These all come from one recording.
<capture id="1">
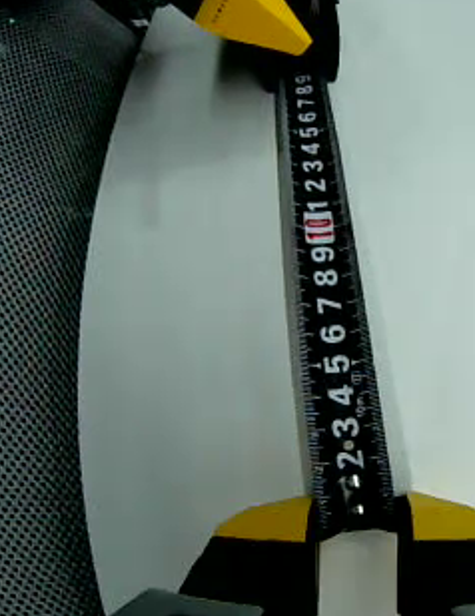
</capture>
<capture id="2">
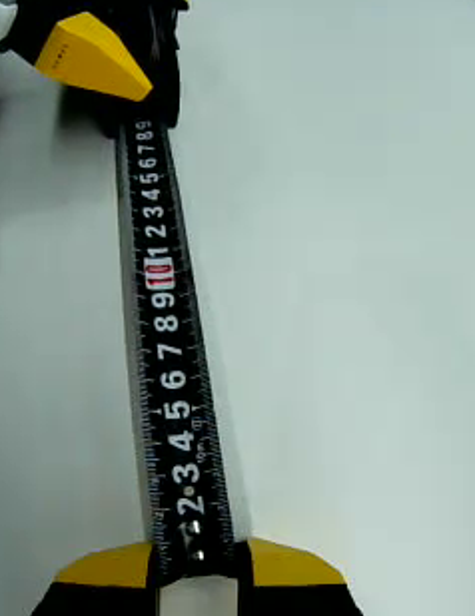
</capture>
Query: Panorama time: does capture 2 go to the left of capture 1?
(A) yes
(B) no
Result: B
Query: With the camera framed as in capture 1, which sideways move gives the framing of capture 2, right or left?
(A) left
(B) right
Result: B
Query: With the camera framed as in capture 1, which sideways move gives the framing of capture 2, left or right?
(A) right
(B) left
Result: A
